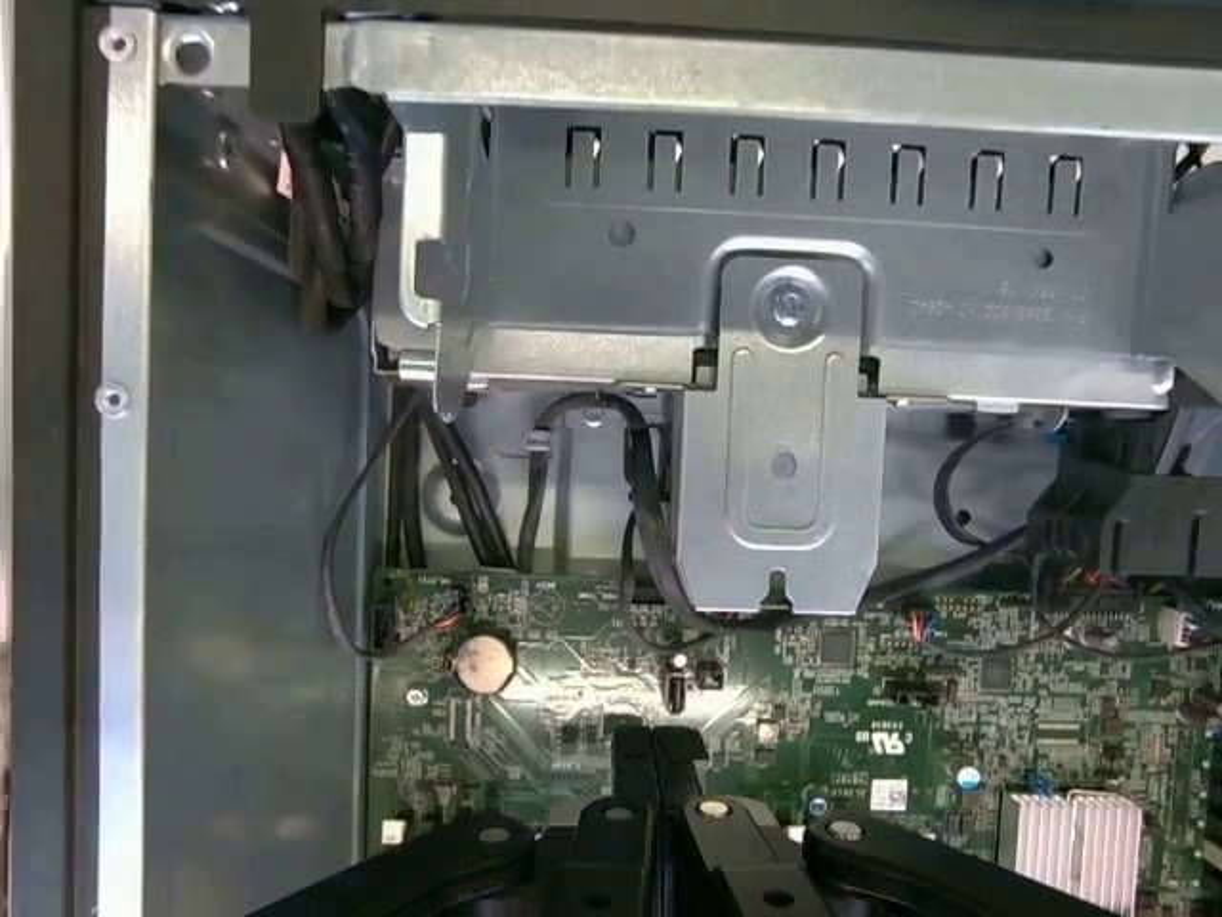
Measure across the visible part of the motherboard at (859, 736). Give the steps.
Actual span ≈ 30.5 cm
Endpoints: (371, 696), (1208, 765)
Span in pixels = √((1208 − 371)² + (765 − 696)²) = 840 px
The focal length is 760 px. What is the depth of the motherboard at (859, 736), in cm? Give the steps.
Depth = focal length × actual span / span in pixels = 760 × 30.5 / 840 = 27.6 cm
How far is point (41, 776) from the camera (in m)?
0.11
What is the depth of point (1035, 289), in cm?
18.0
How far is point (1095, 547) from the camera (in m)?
0.19
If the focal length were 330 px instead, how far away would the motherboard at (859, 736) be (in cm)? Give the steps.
Depth = focal length × actual span / span in pixels = 330 × 30.5 / 840 = 12.0 cm
